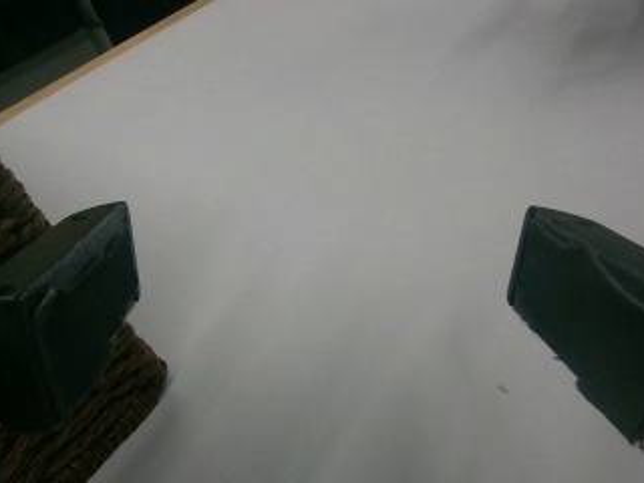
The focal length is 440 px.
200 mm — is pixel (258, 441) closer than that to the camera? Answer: yes
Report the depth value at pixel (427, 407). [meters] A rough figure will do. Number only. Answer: 0.14
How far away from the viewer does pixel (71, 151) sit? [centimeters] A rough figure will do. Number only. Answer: 30
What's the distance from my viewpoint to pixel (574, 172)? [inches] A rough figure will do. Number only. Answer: 8
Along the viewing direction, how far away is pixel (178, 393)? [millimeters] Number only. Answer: 152
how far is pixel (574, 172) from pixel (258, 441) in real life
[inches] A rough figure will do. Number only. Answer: 7
